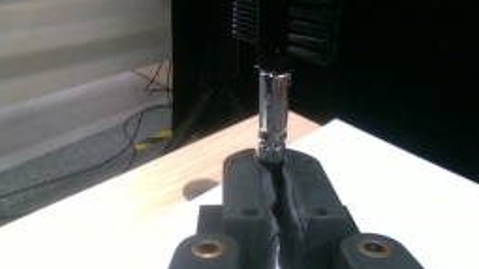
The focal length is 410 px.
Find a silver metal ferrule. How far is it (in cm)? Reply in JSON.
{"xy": [275, 81], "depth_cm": 9.1}
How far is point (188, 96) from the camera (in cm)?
146.6
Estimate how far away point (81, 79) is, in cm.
150.7
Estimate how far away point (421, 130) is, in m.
1.093
